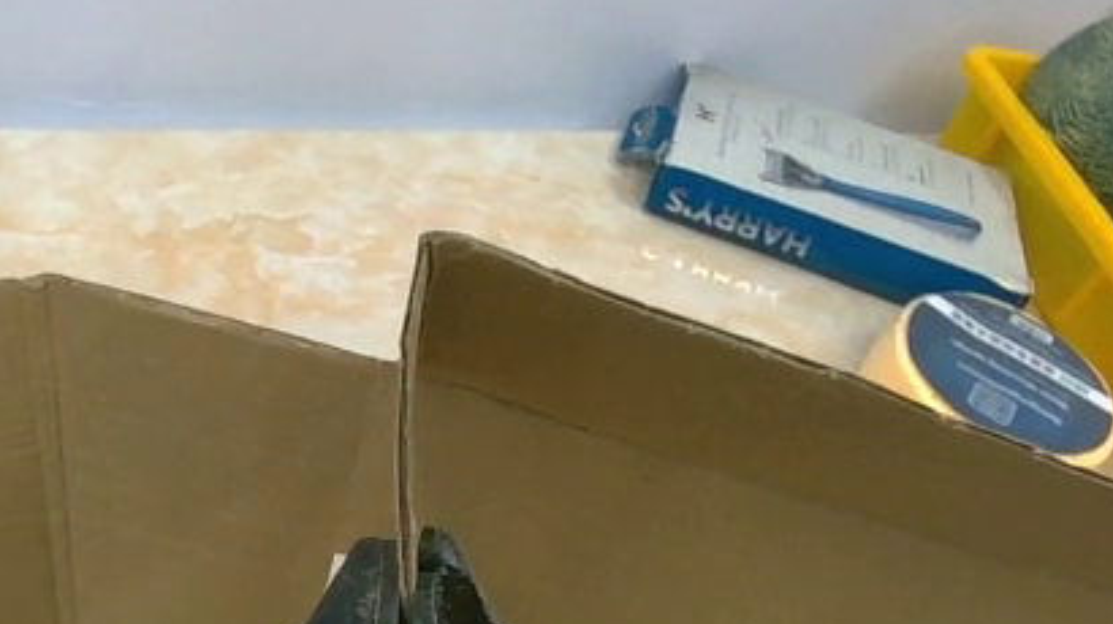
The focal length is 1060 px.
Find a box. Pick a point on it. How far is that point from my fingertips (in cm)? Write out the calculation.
Where the fingertips would meet: pixel (408, 561), depth ≈ 14.9 cm
Box: pixel (872, 207), depth ≈ 53.6 cm
Ahead = object depth − fingertip depth = 53.6 − 14.9 = 38.7 cm
Right of the fingertips ≈ 23.8 cm
Down from the fingertips ≈ -13.0 cm
Straight-line distance = √(ahead² + right² + down²) = √(38.7² + 23.8² + (-13.0)²) = 47.3 cm
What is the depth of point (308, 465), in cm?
19.7
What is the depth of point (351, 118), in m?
0.553
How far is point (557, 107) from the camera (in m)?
0.592
